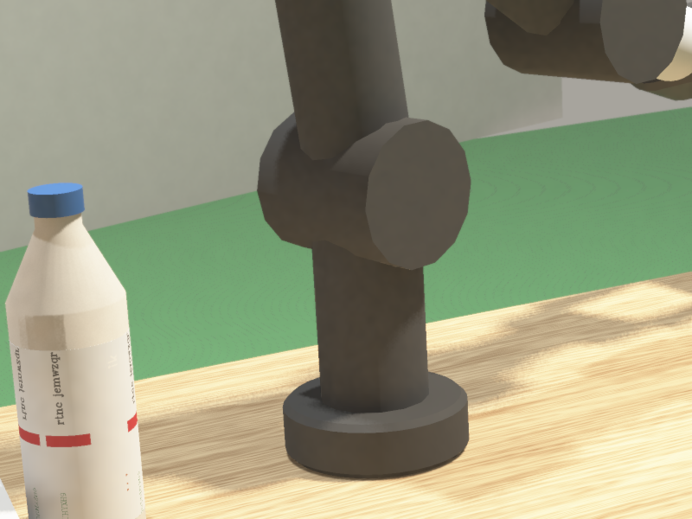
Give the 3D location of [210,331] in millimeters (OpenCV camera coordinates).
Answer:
(-326, 174, 4155)

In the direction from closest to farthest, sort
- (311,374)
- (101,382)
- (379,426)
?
(101,382)
(379,426)
(311,374)

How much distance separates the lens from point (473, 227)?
504.5 cm

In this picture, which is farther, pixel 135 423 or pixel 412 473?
pixel 412 473

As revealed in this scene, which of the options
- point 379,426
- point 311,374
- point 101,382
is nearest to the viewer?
point 101,382

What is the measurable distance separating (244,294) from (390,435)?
3432 mm

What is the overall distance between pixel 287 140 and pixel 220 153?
454.0 cm

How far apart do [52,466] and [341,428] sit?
0.188 metres

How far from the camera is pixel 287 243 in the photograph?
4.975 meters

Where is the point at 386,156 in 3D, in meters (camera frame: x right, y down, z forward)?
(0.024, -0.060, 1.008)

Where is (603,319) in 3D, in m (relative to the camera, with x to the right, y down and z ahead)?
(0.202, 0.047, 1.353)

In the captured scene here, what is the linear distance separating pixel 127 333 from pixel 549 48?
346mm

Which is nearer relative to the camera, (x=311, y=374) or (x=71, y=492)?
(x=71, y=492)

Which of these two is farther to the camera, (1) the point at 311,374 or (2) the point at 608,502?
(1) the point at 311,374

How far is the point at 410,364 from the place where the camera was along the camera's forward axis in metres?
1.070

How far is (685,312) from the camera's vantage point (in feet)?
4.457

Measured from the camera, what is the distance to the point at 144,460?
110.7 centimetres

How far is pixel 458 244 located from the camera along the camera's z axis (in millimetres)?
4854

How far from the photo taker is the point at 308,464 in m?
1.070

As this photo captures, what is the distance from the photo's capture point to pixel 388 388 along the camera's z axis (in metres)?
1.065

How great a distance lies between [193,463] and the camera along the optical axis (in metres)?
1.098

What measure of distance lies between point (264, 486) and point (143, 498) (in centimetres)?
9.3

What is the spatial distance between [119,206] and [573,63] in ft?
14.136
